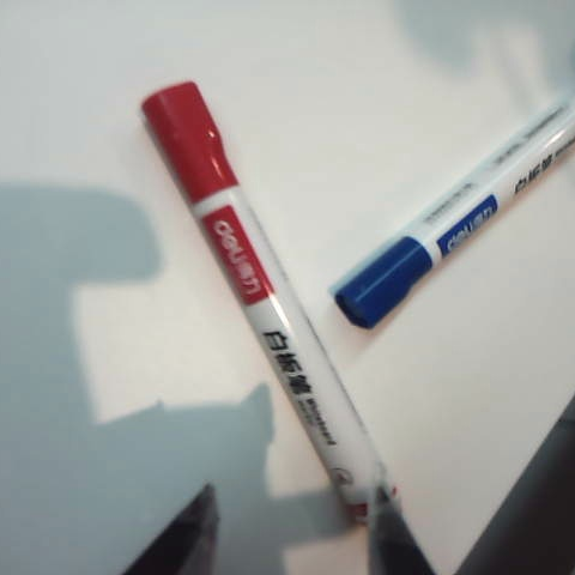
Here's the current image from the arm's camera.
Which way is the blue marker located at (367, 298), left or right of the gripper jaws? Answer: right
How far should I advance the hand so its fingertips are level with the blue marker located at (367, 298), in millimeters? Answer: approximately 80 millimeters
